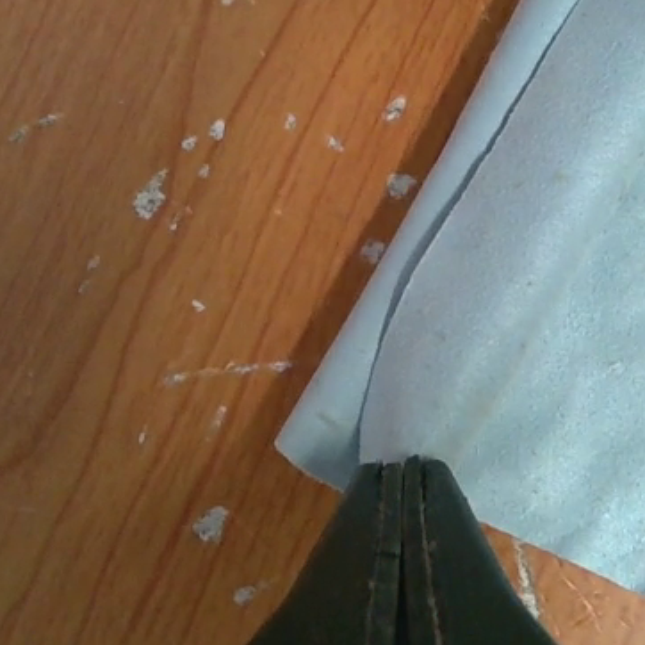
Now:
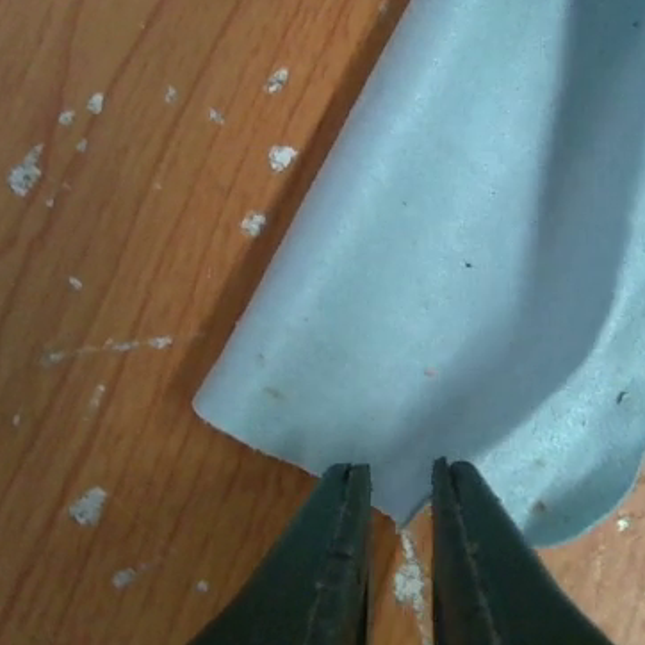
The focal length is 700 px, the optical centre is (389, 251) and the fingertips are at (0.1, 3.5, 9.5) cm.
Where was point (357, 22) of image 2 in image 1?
[474, 51]
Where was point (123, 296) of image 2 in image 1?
[244, 320]
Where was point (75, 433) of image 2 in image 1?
[198, 452]
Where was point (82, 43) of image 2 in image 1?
[205, 71]
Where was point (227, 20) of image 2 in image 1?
[345, 49]
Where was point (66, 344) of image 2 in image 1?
[189, 365]
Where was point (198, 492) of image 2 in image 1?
[316, 516]
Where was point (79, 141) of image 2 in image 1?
[201, 167]
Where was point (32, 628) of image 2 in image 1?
[157, 639]
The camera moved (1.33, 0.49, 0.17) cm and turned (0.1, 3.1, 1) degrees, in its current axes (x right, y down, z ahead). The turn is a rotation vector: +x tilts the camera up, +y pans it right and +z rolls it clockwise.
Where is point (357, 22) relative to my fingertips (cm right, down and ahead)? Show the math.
Match in image 1: (474, 51)
Lens distortion: small
Corrected for the turn = (474, 51) rotated by (-0.1, -3.1, -1) degrees = (432, 52)
Parallax in x = 432 − 357 = 75 px
Pixels from centre = 432 − 389 = 43 px
Depth = (focal length × move right − pixels from centre × move ahead) / parallax = (700 × 1.33 − 43 × 0.17) / 75 = (931 − 7.31) / 75 = 923.69 / 75 = 12.3 cm
Right of the camera = (x − centre x) × depth / focal length = (357 − 389) × 12.3 / 700 = -0.6 cm
Down from the camera = (y − centre y) × depth / focal length = (22 − 251) × 12.3 / 700 = -4.0 cm
From the fingertips = (right, down, depth) − fingertips = (-0.6, -4.0, 12.3) − (0.1, 3.5, 9.5) = (-0.7, -7.5, 2.8) cm
Between the fingers? no
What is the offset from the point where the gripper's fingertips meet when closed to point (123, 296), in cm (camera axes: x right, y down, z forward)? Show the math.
Match in image 1: (244, 320)
Lens distortion: small
Corrected for the turn = (244, 320) rotated by (-0.1, -3.1, -1) degrees = (205, 325)
Parallax in x = 205 − 123 = 82 px
Pixels from centre = 205 − 389 = -184 px
Depth = (focal length × move right − pixels from centre × move ahead) / parallax = (700 × 1.33 − (-184) × 0.17) / 82 = (931 − (-31.28)) / 82 = 962.28 / 82 = 11.7 cm
Right of the camera = (x − centre x) × depth / focal length = (123 − 389) × 11.7 / 700 = -4.4 cm
Down from the camera = (y − centre y) × depth / focal length = (296 − 251) × 11.7 / 700 = 0.8 cm
From the fingertips = (right, down, depth) − fingertips = (-4.4, 0.8, 11.7) − (0.1, 3.5, 9.5) = (-4.5, -2.7, 2.2) cm
Between the fingers? no
